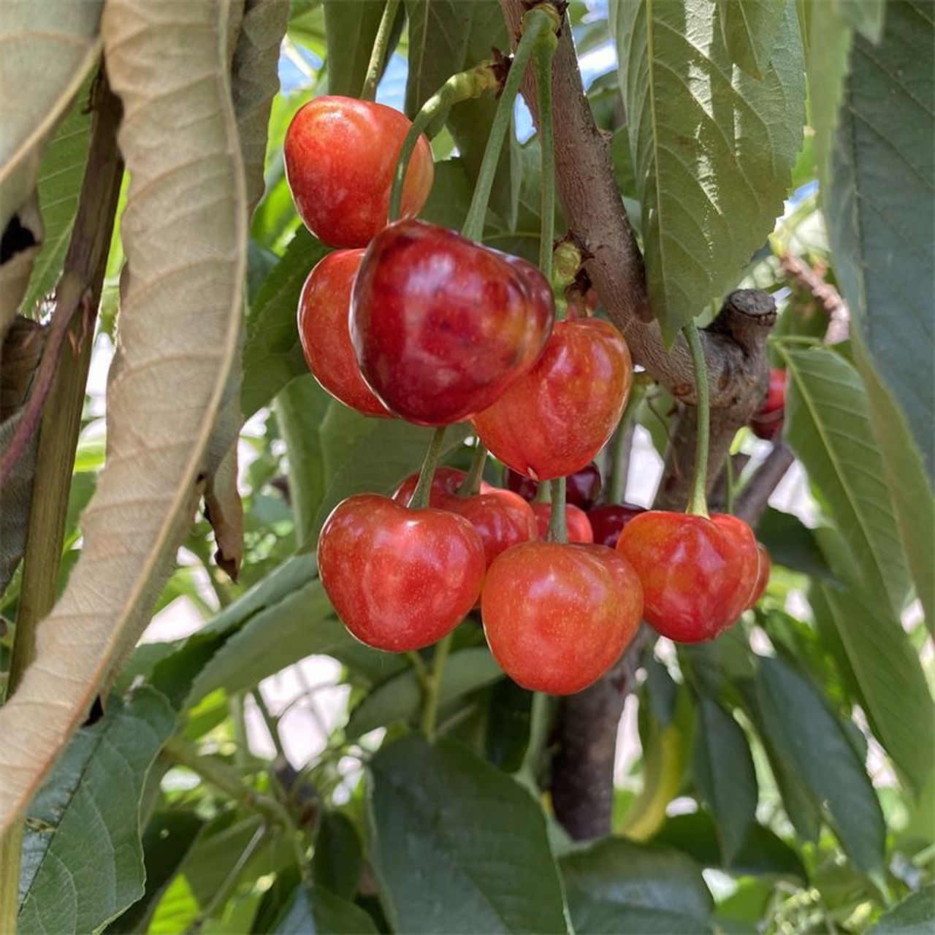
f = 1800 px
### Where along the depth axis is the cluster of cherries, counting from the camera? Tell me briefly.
Along the camera's viewing axis, the cluster of cherries is 0.231m out.

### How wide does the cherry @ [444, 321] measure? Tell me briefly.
Width-wise, the cherry @ [444, 321] comes in at 0.023m.

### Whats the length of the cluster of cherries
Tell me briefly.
The maximum extent of the cluster of cherries is roughly 0.083m.

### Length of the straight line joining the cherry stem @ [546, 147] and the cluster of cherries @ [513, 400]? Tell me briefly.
Going straight from the cherry stem @ [546, 147] to the cluster of cherries @ [513, 400] covers 0.032m.

